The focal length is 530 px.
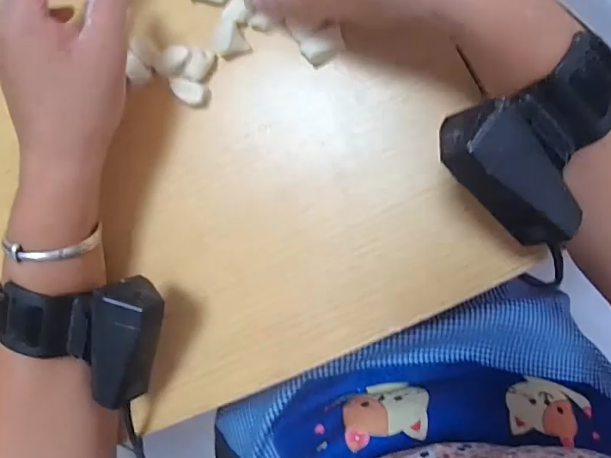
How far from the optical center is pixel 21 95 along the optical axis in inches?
8.77

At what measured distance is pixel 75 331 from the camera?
0.839 feet

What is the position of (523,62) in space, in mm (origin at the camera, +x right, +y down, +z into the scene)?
(87, -68, 192)

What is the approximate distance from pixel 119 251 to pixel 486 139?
0.221 m

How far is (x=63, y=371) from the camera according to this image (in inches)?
10.02

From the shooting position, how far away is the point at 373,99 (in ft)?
0.927

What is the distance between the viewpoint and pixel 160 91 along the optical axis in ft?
0.974

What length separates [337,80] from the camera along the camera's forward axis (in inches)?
11.23

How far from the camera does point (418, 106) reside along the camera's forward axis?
0.917 feet

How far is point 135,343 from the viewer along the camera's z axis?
0.245m

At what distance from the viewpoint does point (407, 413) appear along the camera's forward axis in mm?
342

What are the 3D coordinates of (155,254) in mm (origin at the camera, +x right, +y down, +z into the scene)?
(-88, 14, 302)

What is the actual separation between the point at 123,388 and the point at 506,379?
27.1 centimetres

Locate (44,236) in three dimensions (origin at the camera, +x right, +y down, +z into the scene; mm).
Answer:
(-129, 1, 241)
